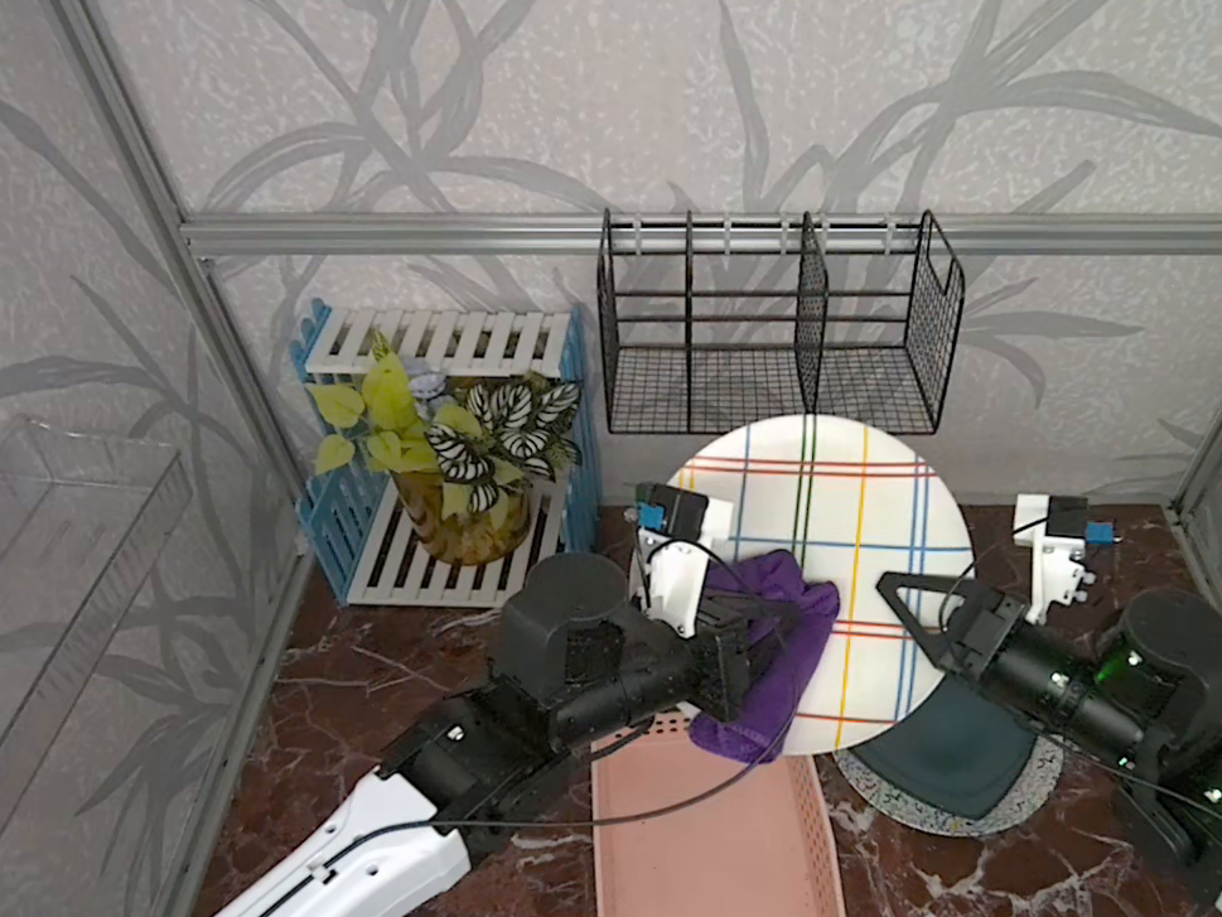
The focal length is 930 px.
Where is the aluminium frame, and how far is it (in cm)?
(771, 231), 93.8 cm
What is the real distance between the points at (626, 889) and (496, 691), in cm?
43.4
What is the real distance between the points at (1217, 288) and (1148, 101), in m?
0.250
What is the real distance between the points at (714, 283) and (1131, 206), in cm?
44.3
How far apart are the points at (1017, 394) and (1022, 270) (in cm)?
17.4
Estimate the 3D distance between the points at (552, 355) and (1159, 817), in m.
0.736
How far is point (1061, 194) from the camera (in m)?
0.957
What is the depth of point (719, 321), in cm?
107.2
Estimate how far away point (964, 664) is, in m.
0.586
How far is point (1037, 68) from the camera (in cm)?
86.5
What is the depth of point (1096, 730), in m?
0.580
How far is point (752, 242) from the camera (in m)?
0.960
